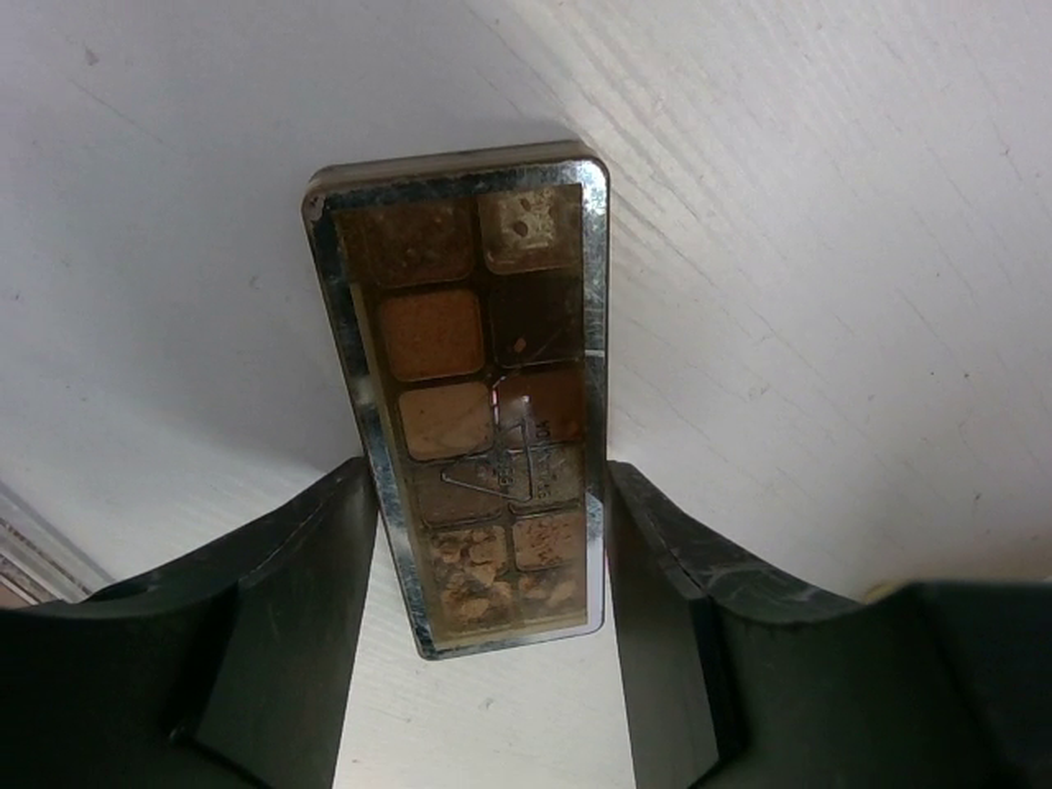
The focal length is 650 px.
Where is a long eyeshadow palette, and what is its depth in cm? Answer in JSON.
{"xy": [462, 262], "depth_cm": 11.2}
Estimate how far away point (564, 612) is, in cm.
16.5
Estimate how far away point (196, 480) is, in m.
0.14
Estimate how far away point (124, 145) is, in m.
0.10
